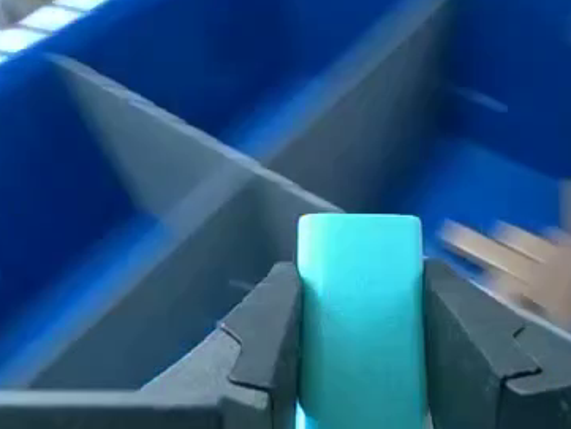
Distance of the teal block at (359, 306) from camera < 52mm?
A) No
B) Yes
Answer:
A) No
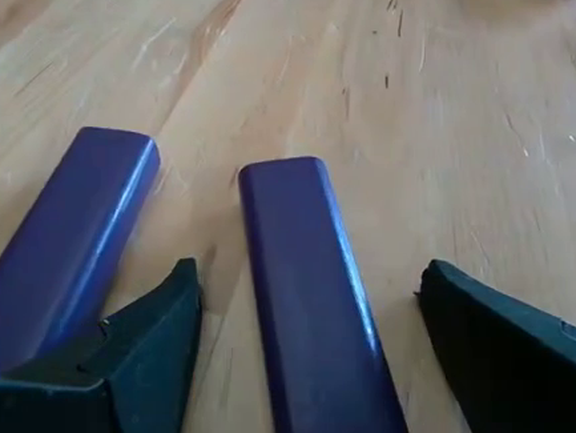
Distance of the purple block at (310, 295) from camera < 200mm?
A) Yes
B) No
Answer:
A) Yes
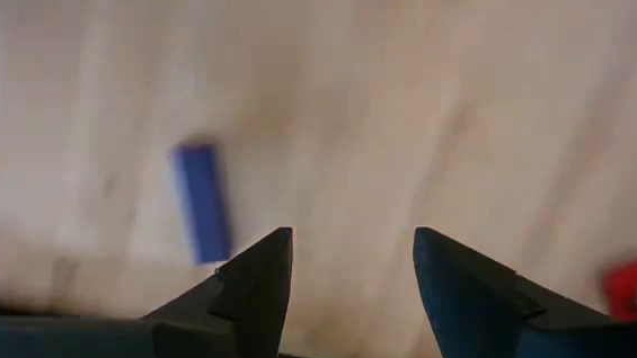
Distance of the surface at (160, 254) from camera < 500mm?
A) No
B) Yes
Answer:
B) Yes
